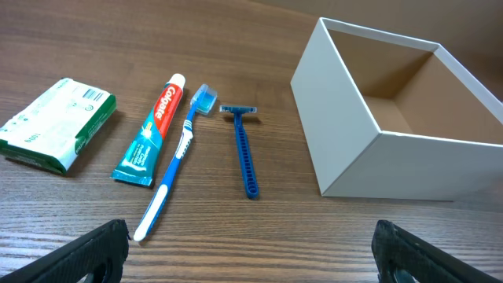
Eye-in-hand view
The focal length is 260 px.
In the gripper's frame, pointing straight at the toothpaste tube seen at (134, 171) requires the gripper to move down.
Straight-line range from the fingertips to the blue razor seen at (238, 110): 213 millimeters.
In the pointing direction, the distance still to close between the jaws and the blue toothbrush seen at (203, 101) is 217 millimeters.
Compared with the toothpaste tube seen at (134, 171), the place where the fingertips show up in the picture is lower.
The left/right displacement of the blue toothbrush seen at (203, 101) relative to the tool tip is 57 millimeters left.
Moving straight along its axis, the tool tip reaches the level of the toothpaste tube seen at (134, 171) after 117 millimeters.
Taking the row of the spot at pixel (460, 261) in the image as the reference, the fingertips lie above it.
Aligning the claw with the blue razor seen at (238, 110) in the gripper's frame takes 16 millimeters left and 25 millimeters down.
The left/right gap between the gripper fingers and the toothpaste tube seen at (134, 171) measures 103 millimeters left.
